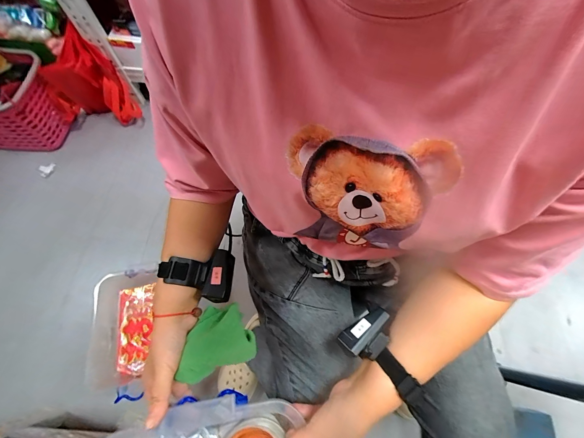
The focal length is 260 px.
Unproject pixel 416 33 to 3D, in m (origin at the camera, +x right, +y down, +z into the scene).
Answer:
(0.068, -0.101, 0.141)

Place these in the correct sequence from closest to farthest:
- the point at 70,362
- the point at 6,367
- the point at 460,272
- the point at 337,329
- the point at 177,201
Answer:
the point at 460,272
the point at 177,201
the point at 337,329
the point at 6,367
the point at 70,362

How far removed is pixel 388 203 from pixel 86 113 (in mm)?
1310

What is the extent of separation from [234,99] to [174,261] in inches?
9.50

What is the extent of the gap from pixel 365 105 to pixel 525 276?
0.230 m

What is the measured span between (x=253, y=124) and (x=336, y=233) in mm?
152

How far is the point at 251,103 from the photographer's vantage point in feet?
0.646

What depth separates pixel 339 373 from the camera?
0.387 metres

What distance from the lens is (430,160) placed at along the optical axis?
0.630 feet

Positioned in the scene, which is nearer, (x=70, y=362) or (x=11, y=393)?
(x=11, y=393)

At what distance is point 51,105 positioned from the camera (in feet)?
2.961

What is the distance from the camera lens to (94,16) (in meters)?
0.811

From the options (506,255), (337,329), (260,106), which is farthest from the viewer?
(337,329)

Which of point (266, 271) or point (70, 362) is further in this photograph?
point (70, 362)

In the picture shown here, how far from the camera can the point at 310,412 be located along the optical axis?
1.111ft

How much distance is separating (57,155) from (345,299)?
3.800 feet

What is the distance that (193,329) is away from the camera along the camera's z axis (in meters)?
0.346

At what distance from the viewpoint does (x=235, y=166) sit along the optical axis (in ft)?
0.831

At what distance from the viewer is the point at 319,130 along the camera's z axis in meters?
0.203

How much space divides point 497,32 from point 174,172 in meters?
0.337

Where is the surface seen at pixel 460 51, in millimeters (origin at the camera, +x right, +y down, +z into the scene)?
(93, -92, 143)

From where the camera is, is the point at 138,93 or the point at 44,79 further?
the point at 138,93

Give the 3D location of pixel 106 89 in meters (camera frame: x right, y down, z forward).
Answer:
(-0.665, -0.464, 0.931)
